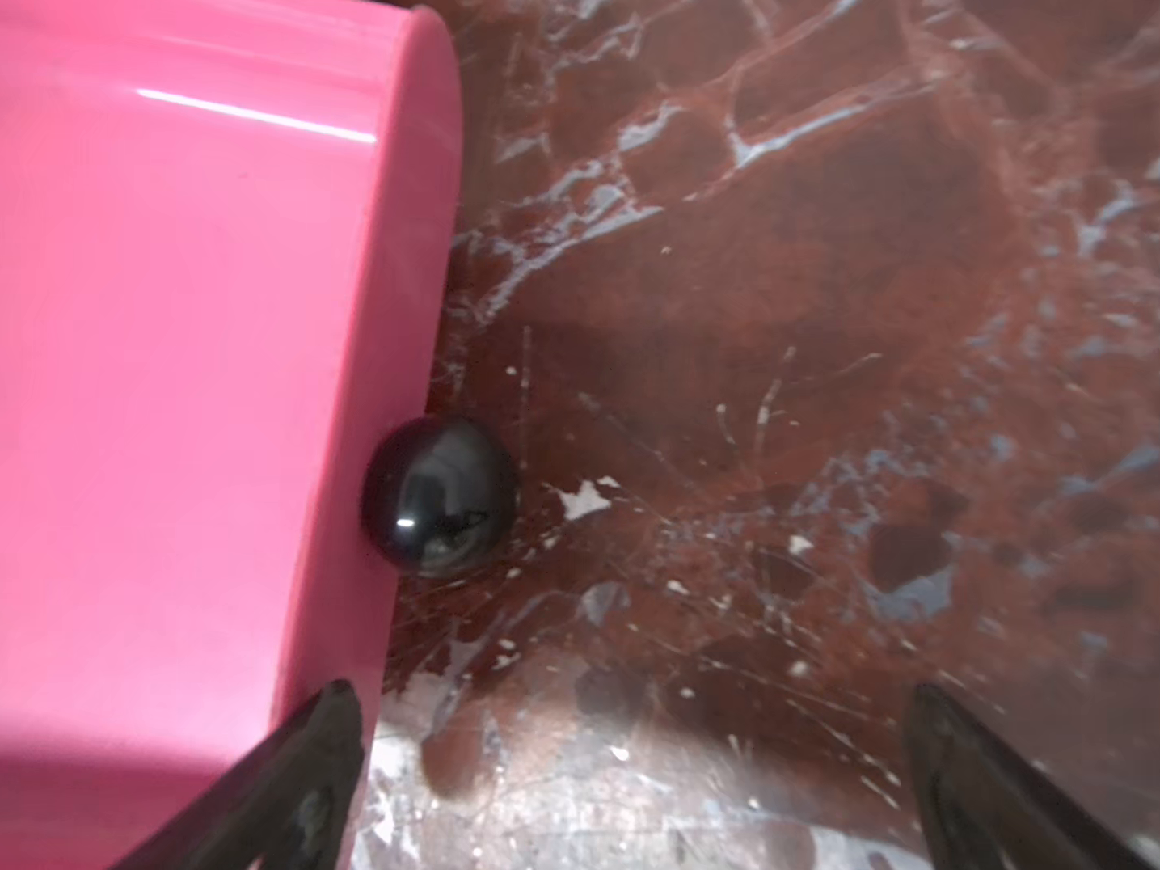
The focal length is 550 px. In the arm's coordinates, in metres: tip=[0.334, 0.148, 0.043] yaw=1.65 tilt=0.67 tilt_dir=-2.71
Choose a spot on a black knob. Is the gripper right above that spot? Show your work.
Black knob: at (440, 506)
Where the gripper would land: (665, 653)
Offset right in the image ≈ -0.034 m
Offset up in the image ≈ 0.032 m
Image right, in the arm's axes = (cos(yaw), sin(yaw)) = (cos(1.65), sin(1.65)) = (-0.079, 0.997)
Image up, in the arm's axes = (-sin(yaw), cos(yaw)) = (-0.997, -0.079)
Move = offset right × image right + offset up × image up = -0.034 × (-0.079, 0.997) + 0.032 × (-0.997, -0.079) = (-0.029, -0.036) m
Goal = tip + move = (0.334, 0.148) + (-0.029, -0.036) = (0.305, 0.112) m
Length of the move = √((-0.029)² + (-0.036)²) = 0.046 m
Lined up (within 0.02 m)? 0.046 ≥ 0.02, so no
